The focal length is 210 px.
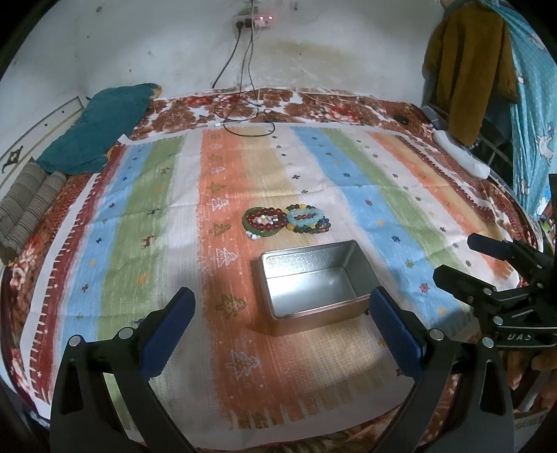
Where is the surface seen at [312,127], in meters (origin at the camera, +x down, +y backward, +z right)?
(-0.398, -0.763, 0.118)

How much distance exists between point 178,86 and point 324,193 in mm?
945

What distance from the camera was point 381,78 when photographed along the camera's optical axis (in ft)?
3.110

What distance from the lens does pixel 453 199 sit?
549 mm

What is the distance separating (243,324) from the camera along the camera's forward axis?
0.261 meters

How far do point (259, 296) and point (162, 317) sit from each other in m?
0.225

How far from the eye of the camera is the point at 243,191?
458 mm

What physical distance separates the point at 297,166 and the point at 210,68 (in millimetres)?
766

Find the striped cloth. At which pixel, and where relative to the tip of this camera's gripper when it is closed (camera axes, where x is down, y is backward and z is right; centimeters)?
(146, 216), offset (-6.2, -24.9, -28.0)

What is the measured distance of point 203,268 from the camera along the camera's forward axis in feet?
1.026

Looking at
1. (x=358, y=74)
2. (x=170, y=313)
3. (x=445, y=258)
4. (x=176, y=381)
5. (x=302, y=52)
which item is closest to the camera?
(x=170, y=313)

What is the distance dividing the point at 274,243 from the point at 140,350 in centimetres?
31.5

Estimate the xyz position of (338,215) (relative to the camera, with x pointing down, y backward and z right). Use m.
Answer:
(-0.029, -0.431, 0.117)

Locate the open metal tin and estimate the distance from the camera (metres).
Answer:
(315, 286), 0.312 metres

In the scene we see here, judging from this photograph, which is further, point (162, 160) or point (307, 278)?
point (162, 160)

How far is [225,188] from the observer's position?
45.8 cm

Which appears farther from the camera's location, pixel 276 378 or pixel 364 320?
pixel 364 320

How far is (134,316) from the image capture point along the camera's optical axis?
9.44 inches

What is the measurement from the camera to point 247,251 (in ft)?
1.143
